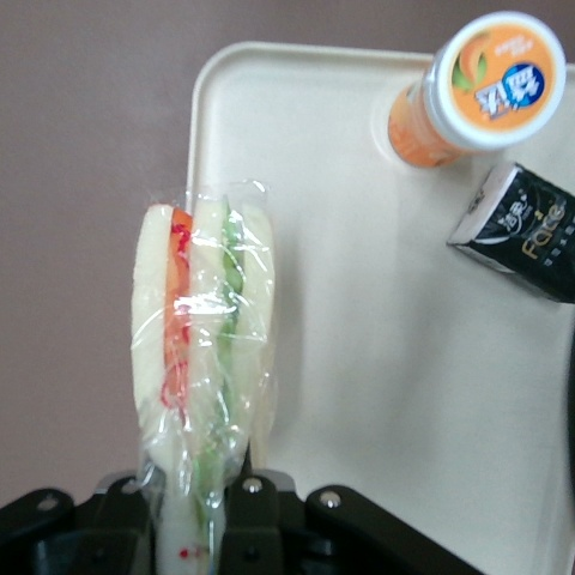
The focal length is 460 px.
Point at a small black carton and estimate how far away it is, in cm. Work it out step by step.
Pixel: (532, 234)
Opposite edges: (512, 274), (559, 188)
Size in pixels = √((559 - 512)² + (274 - 188)²) = 98 px
Actual size ≈ 5.2 cm
Distance from the camera = focal length · actual size / size in pixels = 460 · 5.2 / 98 = 24.4 cm
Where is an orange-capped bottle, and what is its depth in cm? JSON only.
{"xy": [476, 90], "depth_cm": 19.3}
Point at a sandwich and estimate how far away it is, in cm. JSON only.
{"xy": [200, 347], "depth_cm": 13.0}
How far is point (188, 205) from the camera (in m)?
0.272
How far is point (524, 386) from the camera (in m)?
0.290
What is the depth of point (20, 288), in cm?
29.7
